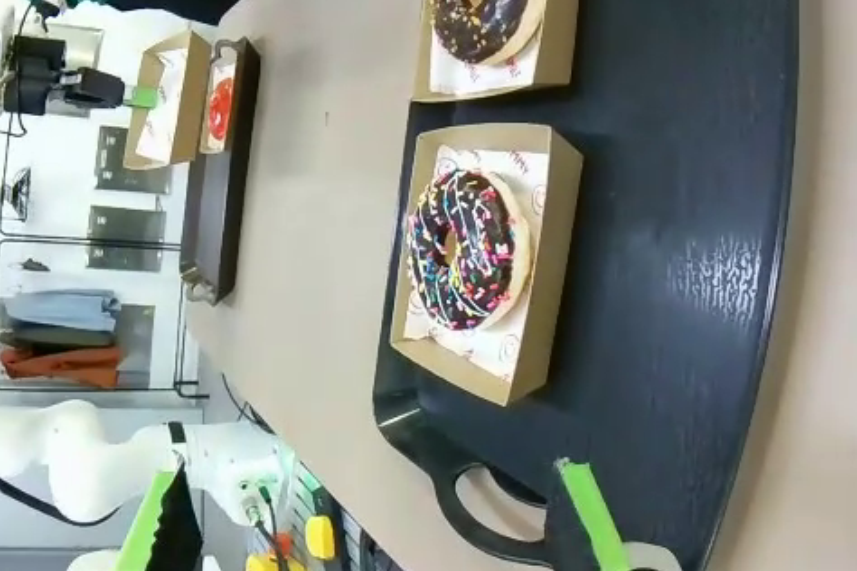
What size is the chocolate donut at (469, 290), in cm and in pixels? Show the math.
Physical size: about 8.7 cm
Edge pixels: (469, 172), (469, 329)
Apparent size = 329 - 172 = 157 px
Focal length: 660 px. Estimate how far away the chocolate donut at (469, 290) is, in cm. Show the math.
Distance = focal length * physical size / apparent size = 660 * 8.7 / 157 = 36.6 cm
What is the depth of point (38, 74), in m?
0.635
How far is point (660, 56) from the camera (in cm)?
28.1
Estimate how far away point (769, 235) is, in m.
0.231
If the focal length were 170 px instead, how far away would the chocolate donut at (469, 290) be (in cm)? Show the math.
Distance = focal length * physical size / apparent size = 170 * 8.7 / 157 = 9.4 cm
